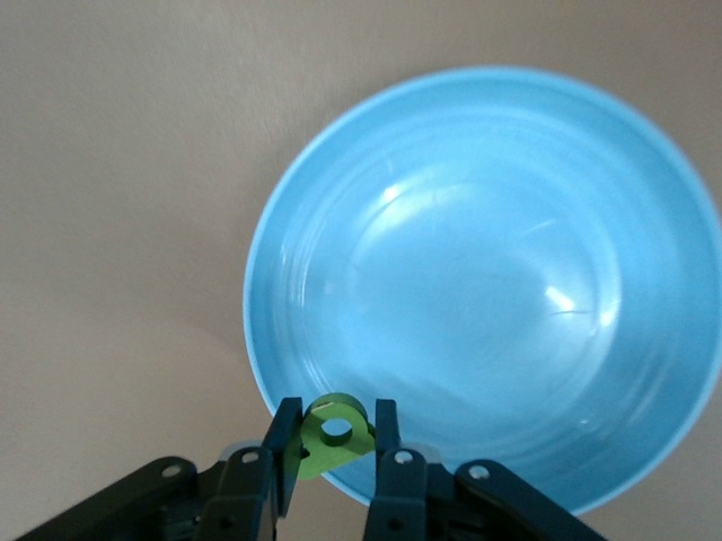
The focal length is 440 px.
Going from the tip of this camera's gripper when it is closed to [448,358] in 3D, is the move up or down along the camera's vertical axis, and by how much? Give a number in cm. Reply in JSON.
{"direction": "up", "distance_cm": 2.2}

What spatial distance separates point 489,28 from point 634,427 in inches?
7.40

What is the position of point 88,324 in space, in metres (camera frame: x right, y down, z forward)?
(-0.145, 0.026, 0.228)

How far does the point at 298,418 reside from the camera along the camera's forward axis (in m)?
0.150

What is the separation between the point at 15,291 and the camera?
0.747 ft

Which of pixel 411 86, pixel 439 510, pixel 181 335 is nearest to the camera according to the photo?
pixel 439 510

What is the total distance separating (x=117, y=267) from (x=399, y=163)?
0.151 m

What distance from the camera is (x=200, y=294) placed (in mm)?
220

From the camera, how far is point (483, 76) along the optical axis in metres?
0.168

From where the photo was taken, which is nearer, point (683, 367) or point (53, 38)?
point (683, 367)

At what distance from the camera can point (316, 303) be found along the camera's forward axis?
0.680 ft

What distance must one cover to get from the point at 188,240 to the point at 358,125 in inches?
4.02

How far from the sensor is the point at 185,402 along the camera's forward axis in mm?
231

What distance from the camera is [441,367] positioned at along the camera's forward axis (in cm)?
21.0

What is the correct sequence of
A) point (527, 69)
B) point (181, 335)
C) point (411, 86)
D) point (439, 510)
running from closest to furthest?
1. point (439, 510)
2. point (411, 86)
3. point (527, 69)
4. point (181, 335)

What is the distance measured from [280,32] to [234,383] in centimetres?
17.2

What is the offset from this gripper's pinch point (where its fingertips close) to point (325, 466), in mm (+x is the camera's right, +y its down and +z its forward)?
(-3, 3, -15)

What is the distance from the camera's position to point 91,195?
8.50 inches

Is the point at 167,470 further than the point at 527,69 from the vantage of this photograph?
No

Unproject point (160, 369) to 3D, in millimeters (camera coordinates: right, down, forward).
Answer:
(-107, 49, 228)

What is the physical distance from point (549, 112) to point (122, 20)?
0.196 metres

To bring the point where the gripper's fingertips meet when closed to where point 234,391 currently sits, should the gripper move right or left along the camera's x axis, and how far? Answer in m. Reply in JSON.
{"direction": "left", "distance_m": 0.058}

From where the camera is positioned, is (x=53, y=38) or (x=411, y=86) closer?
(x=411, y=86)

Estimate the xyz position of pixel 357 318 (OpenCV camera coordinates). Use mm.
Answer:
(-4, 21, 209)

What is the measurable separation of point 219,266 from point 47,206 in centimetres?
9.3

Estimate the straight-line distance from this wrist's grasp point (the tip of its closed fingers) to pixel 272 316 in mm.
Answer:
64

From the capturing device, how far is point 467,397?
8.29 inches
